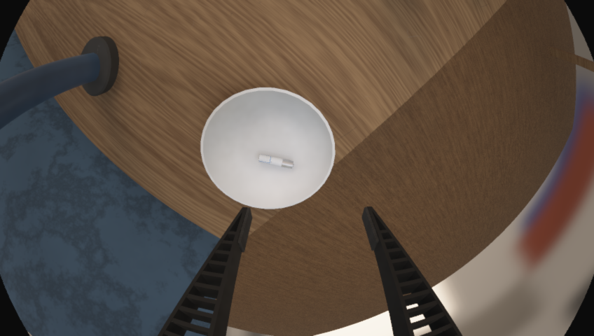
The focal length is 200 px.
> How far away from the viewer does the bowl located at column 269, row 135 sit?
24 centimeters
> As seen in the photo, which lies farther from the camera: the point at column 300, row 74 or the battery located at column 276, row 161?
the battery located at column 276, row 161
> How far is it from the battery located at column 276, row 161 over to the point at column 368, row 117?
13 centimeters
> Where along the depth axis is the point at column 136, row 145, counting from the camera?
23 centimeters
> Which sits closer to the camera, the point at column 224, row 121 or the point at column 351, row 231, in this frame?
the point at column 224, row 121
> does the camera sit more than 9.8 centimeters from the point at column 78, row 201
yes
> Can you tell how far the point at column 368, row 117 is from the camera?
23 centimeters
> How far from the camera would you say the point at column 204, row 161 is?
21 centimeters
